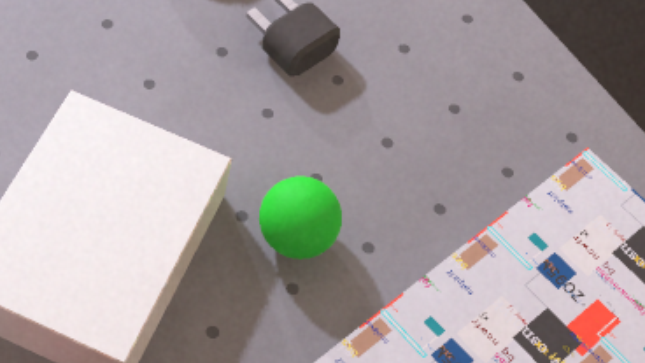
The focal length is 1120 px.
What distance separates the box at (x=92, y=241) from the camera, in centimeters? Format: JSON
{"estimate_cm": 53.0}

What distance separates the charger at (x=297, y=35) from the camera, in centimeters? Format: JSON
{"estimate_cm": 63.4}

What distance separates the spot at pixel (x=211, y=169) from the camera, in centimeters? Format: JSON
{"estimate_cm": 56.3}

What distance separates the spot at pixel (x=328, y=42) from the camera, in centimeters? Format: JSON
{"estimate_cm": 64.4}

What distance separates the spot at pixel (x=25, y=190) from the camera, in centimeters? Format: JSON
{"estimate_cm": 53.7}

